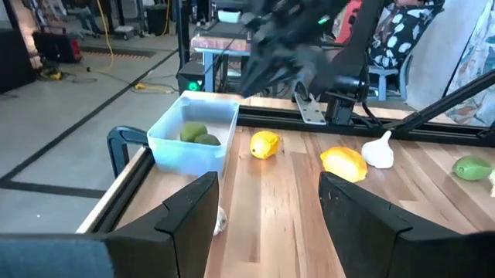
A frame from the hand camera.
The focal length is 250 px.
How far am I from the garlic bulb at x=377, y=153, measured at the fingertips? I'd put it at 421 millimeters.
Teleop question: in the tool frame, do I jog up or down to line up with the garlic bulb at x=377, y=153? It's down.
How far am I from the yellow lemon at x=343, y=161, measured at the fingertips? I'd put it at 339 millimeters.
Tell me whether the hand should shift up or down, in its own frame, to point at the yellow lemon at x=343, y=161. You'd move down.
